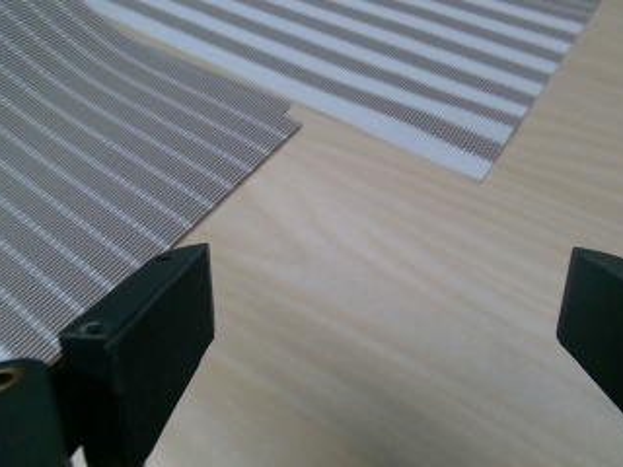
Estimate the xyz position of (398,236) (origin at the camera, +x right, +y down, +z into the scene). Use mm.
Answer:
(36, 1, 173)

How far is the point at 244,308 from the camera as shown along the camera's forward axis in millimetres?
162

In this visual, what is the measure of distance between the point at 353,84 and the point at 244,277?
12.6 centimetres

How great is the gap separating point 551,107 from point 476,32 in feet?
0.247

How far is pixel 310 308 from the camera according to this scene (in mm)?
159

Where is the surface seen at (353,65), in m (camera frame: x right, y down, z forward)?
(0.024, -0.096, 0.239)

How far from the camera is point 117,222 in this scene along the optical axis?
0.617ft

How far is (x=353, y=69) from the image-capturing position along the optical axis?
237mm

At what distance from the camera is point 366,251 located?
0.171 meters

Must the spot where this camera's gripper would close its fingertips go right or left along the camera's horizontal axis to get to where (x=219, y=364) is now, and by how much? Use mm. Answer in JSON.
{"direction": "left", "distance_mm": 50}

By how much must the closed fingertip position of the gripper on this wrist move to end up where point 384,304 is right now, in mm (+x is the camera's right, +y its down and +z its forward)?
(10, 18, 46)

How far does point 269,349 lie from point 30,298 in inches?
3.81

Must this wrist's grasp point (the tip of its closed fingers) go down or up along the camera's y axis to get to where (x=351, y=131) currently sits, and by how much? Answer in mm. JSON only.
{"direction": "up", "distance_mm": 59}

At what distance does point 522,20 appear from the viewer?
0.253 m

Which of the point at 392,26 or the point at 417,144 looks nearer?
the point at 417,144

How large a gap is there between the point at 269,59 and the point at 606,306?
8.69 inches

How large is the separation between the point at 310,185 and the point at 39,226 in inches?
4.64

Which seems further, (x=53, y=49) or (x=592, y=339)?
(x=53, y=49)

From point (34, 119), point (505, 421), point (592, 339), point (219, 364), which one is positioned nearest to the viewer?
point (592, 339)

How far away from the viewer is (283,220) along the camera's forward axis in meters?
0.183

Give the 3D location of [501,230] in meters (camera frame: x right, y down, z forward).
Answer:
(0.079, -0.001, 0.170)

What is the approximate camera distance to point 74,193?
0.198 meters

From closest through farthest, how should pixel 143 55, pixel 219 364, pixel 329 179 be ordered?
pixel 219 364 → pixel 329 179 → pixel 143 55

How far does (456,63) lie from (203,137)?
0.477ft

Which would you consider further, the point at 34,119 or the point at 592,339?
the point at 34,119

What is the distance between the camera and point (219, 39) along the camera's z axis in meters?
0.262

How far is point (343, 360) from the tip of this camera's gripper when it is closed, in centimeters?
5.1
